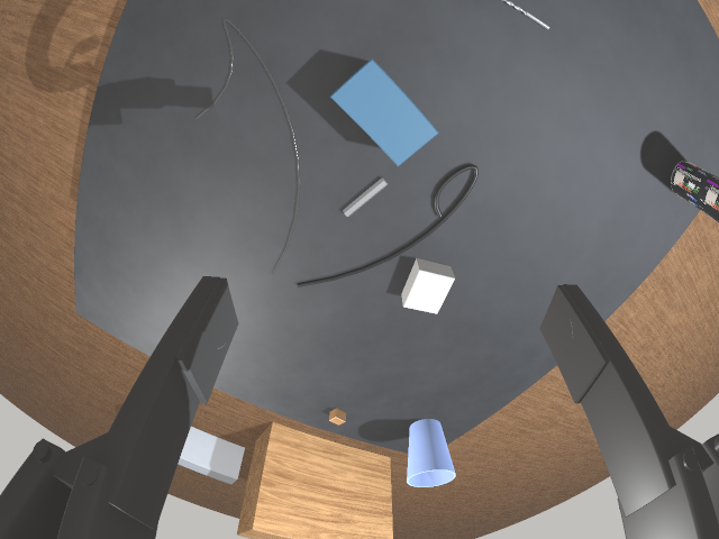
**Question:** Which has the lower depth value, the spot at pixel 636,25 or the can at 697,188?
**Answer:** The spot at pixel 636,25

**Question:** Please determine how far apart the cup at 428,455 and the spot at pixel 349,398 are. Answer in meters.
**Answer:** 0.173 meters

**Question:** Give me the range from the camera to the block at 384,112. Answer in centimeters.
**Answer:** 25.0 centimeters

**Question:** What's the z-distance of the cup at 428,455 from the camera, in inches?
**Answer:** 20.2 inches

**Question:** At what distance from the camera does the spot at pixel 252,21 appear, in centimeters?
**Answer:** 25.2 centimeters

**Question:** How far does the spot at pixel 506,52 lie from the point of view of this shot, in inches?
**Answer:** 10.4 inches

